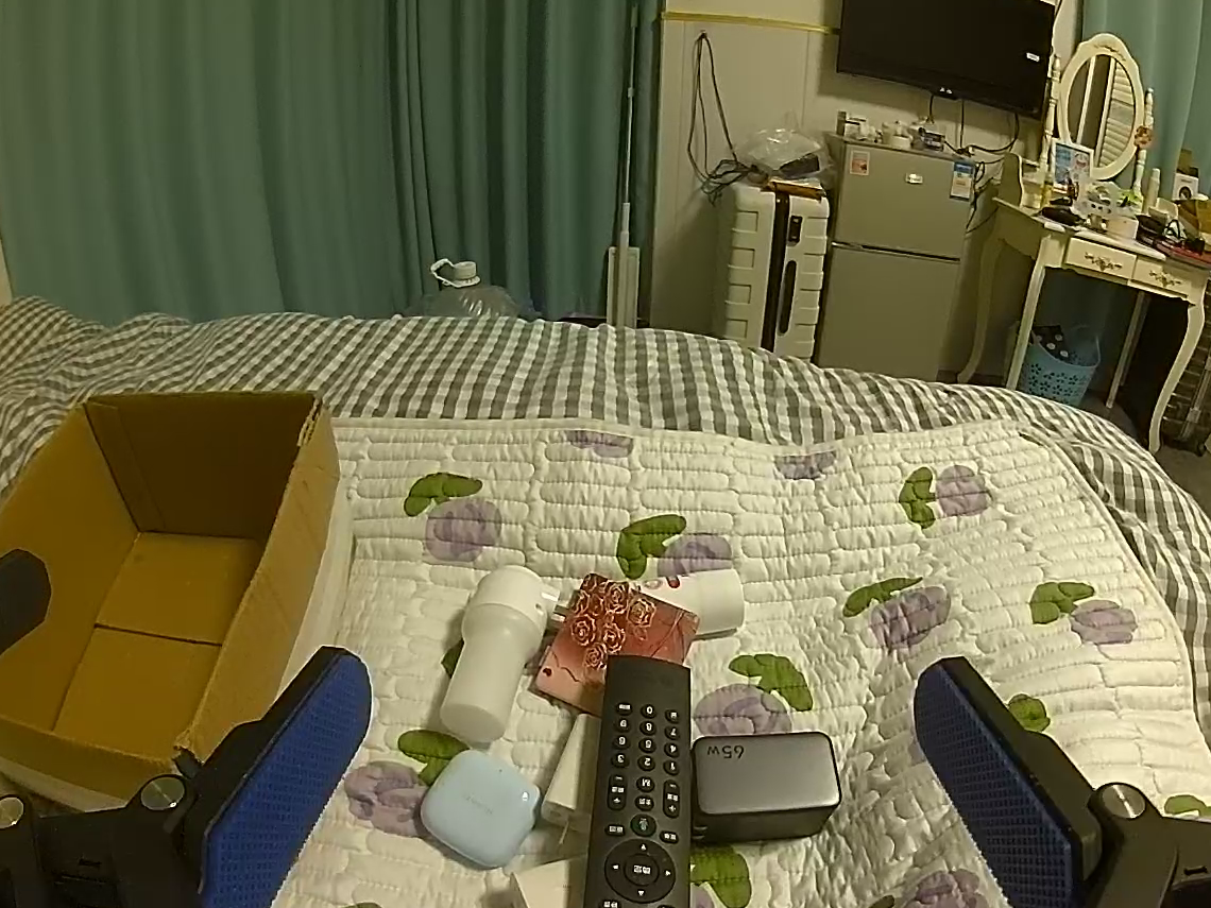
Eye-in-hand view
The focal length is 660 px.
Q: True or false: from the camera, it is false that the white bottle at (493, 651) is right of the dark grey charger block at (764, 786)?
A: true
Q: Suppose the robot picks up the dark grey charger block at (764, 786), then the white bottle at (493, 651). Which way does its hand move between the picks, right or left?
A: left
